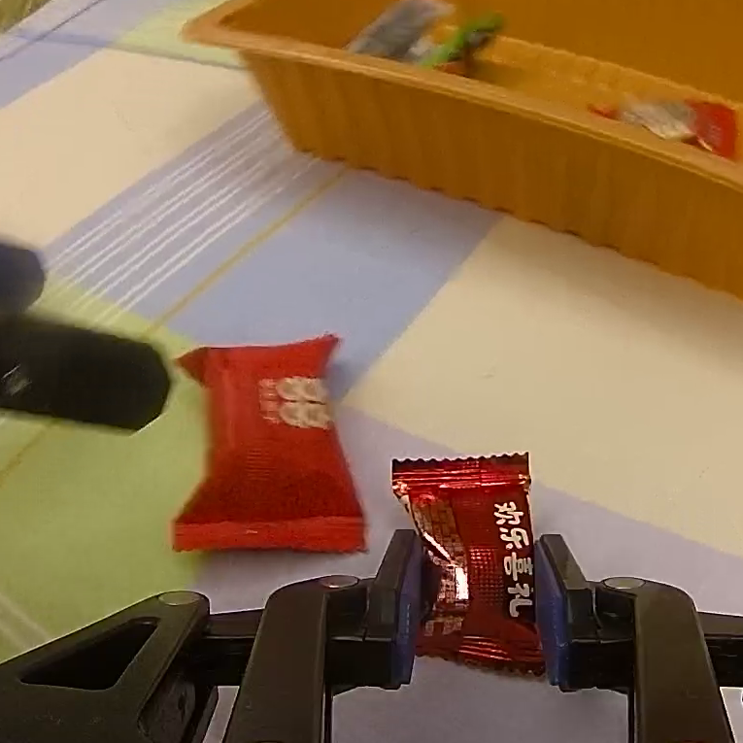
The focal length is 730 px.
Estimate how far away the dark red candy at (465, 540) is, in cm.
15.9
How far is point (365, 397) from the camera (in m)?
0.210
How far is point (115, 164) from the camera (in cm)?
28.9
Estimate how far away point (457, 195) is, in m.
0.281
